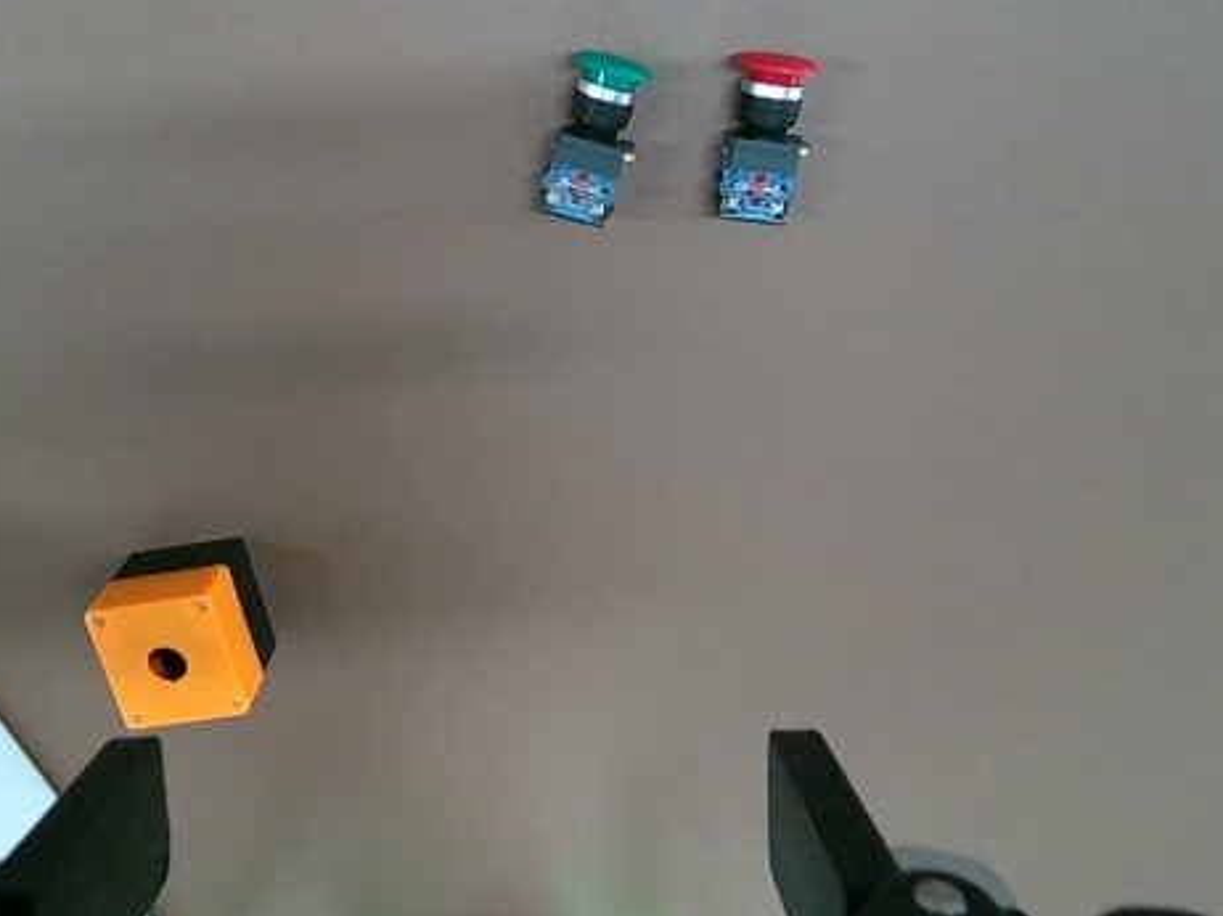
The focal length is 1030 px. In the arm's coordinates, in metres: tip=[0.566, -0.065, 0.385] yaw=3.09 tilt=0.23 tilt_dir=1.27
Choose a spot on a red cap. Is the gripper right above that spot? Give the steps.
Red cap: pixel (769, 67)
Spot straight below the gripper: (548, 242)
Offset right in the image ≈ 0.105 m
Offset up in the image ≈ 0.090 m
Image right, in the arm's axes = (cos(yaw), sin(yaw)) = (cos(3.09), sin(3.09)) = (-0.999, 0.052)
Image up, in the arm's axes = (-sin(yaw), cos(yaw)) = (-0.052, -0.999)
Move = offset right × image right + offset up × image up = 0.105 × (-0.999, 0.052) + 0.090 × (-0.052, -0.999) = (-0.110, -0.084) m
Target = tip + move = (0.566, -0.065) + (-0.110, -0.084) = (0.456, -0.149) m
Length of the move = √((-0.110)² + (-0.084)²) = 0.138 m
Lined up (within 0.02 m)? 0.138 ≥ 0.02, so no
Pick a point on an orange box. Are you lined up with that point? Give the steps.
Orange box: pixel (178, 626)
Spot straight below the gripper: (548, 242)
Offset right in the image ≈ -0.196 m
Offset up in the image ≈ -0.195 m
Image right, in the arm's axes = (cos(yaw), sin(yaw)) = (cos(3.09), sin(3.09)) = (-0.999, 0.052)
Image up, in the arm's axes = (-sin(yaw), cos(yaw)) = (-0.052, -0.999)
Move = offset right × image right + offset up × image up = -0.196 × (-0.999, 0.052) + (-0.195) × (-0.052, -0.999) = (0.206, 0.185) m
Target = tip + move = (0.566, -0.065) + (0.206, 0.185) = (0.772, 0.120) m
Length of the move = √(0.206² + 0.185²) = 0.277 m
Lined up (within 0.02 m)? 0.277 ≥ 0.02, so no
